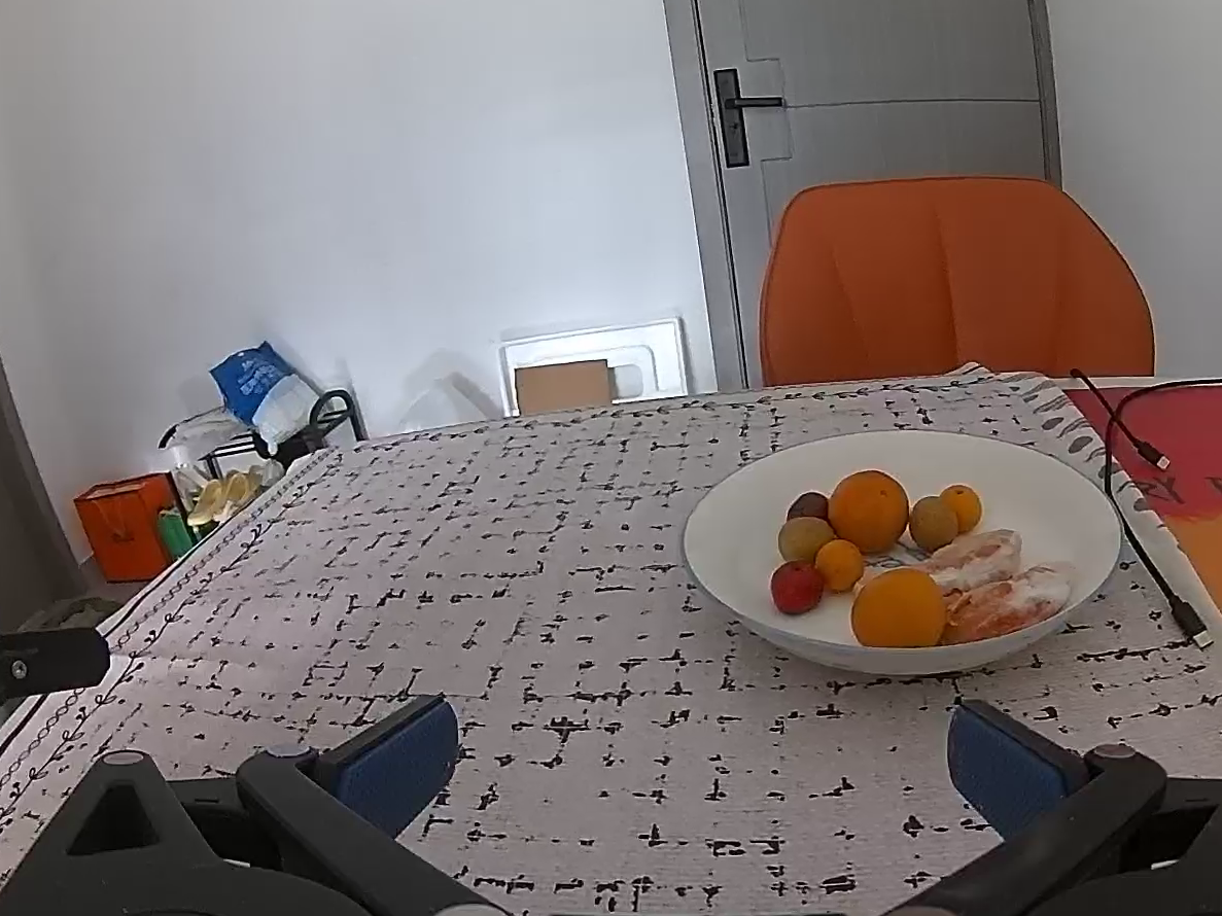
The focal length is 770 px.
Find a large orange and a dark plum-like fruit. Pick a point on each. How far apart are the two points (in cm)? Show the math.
Large orange: at (896, 608), depth ≈ 29.1 cm
Dark plum-like fruit: at (807, 507), depth ≈ 39.4 cm
Offset across the image ≈ 4.6 cm
Depth offset = 39.4 - 29.1 = 10.3 cm
Distance = √(offset across the image² + depth offset²) = √(4.6² + 10.3²) = 11.3 cm
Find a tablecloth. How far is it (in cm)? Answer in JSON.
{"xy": [572, 622], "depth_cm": 37.6}
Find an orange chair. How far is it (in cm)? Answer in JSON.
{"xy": [954, 282], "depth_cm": 85.2}
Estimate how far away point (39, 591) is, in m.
2.000
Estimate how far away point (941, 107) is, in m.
1.523
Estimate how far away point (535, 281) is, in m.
1.806
